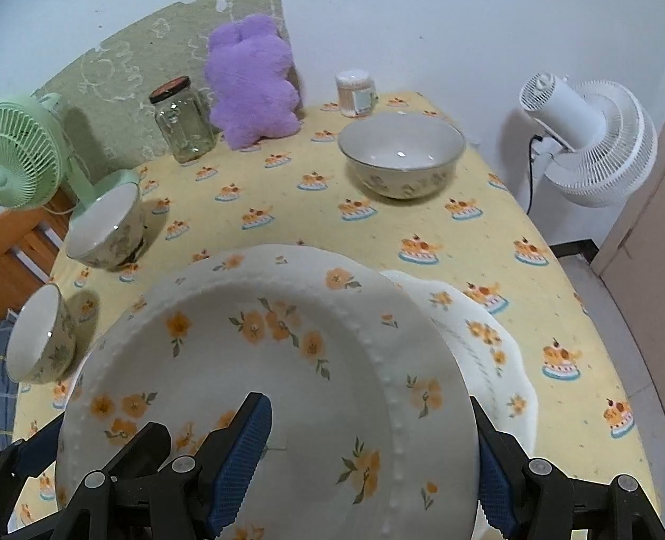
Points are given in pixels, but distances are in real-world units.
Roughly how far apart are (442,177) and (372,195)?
9.0 cm

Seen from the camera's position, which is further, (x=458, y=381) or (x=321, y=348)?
(x=321, y=348)

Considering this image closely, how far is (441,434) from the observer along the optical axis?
0.08 m

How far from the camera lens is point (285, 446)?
0.12 meters

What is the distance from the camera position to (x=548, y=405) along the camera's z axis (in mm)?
192

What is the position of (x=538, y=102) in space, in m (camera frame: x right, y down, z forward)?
(0.334, -0.300, 0.418)

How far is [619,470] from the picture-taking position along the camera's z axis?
0.460ft

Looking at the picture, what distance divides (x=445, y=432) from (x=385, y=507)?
0.03 metres

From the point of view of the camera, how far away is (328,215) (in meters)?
0.35

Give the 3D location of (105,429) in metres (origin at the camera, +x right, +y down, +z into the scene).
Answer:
(-0.123, 0.078, 0.126)

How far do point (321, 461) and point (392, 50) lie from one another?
0.61 metres

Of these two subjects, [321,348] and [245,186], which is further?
[245,186]

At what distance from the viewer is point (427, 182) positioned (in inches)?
11.45

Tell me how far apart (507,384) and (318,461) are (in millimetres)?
139

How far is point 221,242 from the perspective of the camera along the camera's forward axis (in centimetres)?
35.5

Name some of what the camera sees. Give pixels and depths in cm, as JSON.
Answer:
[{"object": "white fan", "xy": [591, 140], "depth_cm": 42.0}]

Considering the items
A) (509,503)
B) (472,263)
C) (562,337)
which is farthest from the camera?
(472,263)

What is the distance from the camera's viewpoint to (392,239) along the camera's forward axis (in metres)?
0.31
